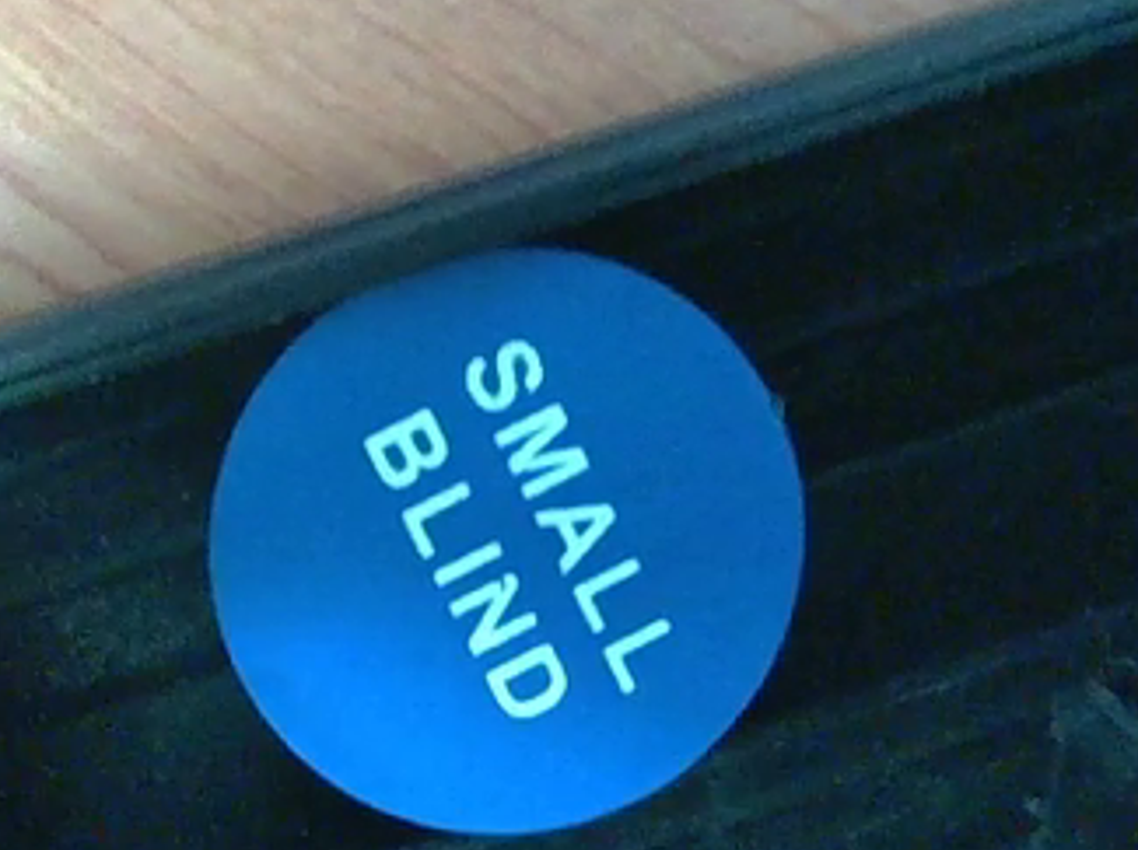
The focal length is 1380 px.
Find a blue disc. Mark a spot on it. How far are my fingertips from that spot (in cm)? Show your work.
Where the fingertips would meet: pixel (472, 739), depth ~ 9.5 cm
Blue disc: pixel (505, 536), depth ~ 11.0 cm
Ahead = object depth - fingertip depth = 11.0 - 9.5 = 1.5 cm
Right of the fingertips ~ 0.3 cm
Down from the fingertips ~ -1.1 cm
Total distance = sqrt(ahead**2 + right**2 + down**2) = sqrt(1.5**2 + 0.3**2 + (-1.1)**2) = 1.9 cm
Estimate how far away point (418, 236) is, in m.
0.108
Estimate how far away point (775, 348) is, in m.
0.129
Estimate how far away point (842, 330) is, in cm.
13.0
